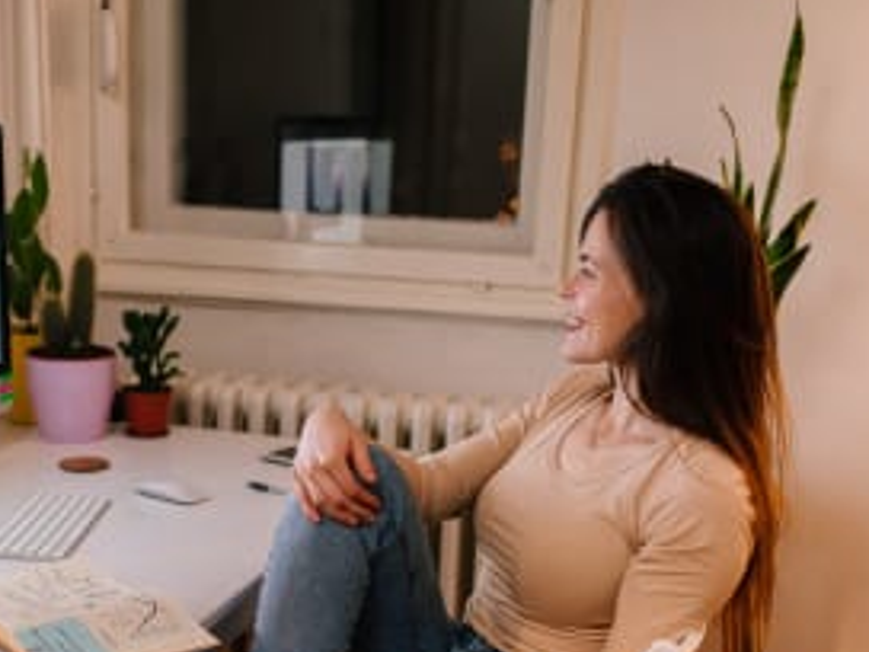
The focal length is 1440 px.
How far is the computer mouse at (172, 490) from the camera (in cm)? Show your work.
Edge pixels: (137, 485), (208, 499)
Real size ≈ 10.3 cm
Size in pixels = √((208 − 137)² + (499 − 485)²) = 72 px
Distance from the camera = focal length × real size / size in pixels = 1440 × 10.3 / 72 = 206.0 cm
